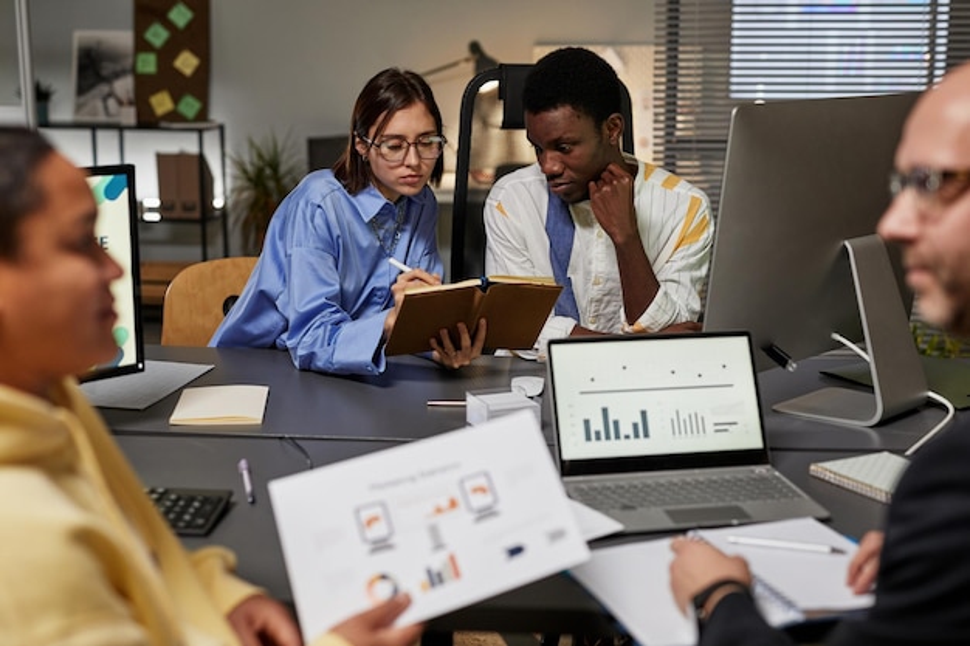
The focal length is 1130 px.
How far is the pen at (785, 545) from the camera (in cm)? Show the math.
Edges: (726, 539), (844, 551)
Real size across the line of sight ≈ 14.4 cm
Size in pixels = √((844 − 726)² + (551 − 539)²) = 119 px
Distance = focal length × real size / size in pixels = 1130 × 14.4 / 119 = 136.7 cm
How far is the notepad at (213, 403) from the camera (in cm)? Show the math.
Edges: (175, 405), (266, 405)
Real size across the line of sight ≈ 15.3 cm
Size in pixels = 266 − 175 = 91 px
Distance = focal length × real size / size in pixels = 1130 × 15.3 / 91 = 190.0 cm
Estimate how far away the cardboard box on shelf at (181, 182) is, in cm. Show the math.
Edges: (184, 152), (184, 221)
Real size across the line of sight ≈ 31.4 cm
Size in pixels = 221 − 152 = 69 px
Distance = focal length × real size / size in pixels = 1130 × 31.4 / 69 = 514.2 cm
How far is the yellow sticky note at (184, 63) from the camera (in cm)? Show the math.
Edges: (177, 55), (196, 70)
Real size across the line of sight ≈ 11.0 cm
Size in pixels = √((196 − 177)² + (70 − 55)²) = 24 px
Distance = focal length × real size / size in pixels = 1130 × 11.0 / 24 = 517.9 cm
